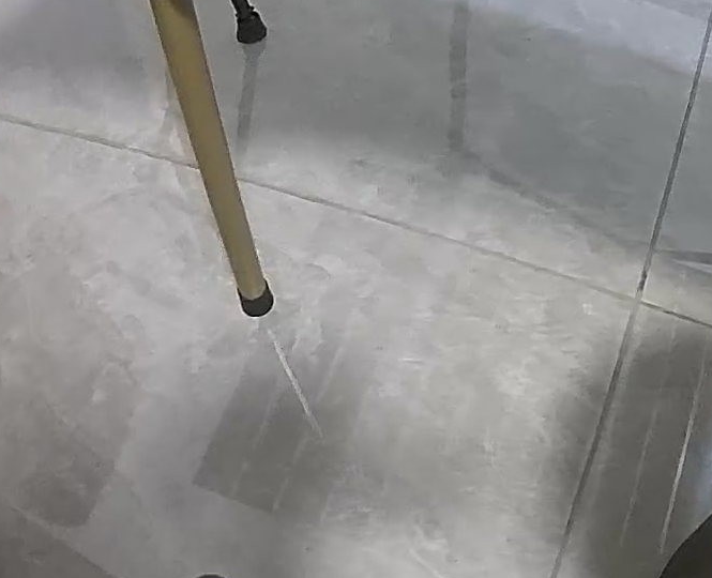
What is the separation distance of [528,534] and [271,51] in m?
0.475

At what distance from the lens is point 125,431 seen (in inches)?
20.82

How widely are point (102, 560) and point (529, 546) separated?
0.276 metres

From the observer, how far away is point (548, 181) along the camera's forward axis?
1.976 feet

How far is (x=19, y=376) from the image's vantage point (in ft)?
1.838

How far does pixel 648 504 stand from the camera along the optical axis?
46.7 centimetres

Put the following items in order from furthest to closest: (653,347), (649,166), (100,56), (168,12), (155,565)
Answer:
(100,56) → (649,166) → (653,347) → (155,565) → (168,12)

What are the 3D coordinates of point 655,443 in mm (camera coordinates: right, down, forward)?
(194, 99, 488)

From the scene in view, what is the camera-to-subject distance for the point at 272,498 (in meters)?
0.496

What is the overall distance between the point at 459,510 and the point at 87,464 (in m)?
0.255

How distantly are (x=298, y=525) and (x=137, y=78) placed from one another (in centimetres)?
44.1

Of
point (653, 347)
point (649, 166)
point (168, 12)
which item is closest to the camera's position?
point (168, 12)

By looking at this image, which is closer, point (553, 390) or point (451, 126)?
point (553, 390)

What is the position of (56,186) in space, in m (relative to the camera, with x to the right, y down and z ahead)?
(-0.258, -0.091, 0.651)

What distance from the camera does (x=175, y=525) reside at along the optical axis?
0.492 metres

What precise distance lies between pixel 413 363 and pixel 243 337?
0.121 metres

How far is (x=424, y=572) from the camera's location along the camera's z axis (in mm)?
462

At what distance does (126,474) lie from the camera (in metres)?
0.513

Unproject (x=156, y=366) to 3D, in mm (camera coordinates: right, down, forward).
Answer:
(-142, 52, 552)

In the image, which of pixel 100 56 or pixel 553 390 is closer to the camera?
pixel 553 390

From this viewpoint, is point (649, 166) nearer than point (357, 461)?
No

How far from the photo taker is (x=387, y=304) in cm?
55.9

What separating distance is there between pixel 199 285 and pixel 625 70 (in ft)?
1.327
